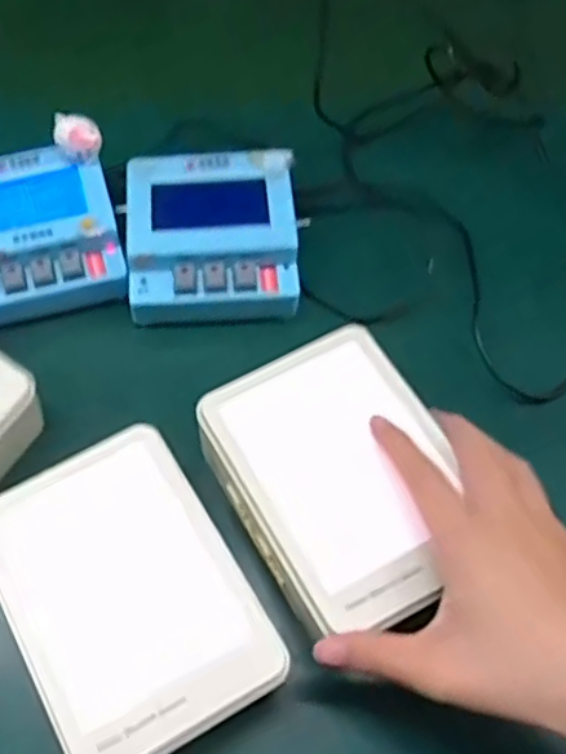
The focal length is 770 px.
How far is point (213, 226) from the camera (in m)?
0.449
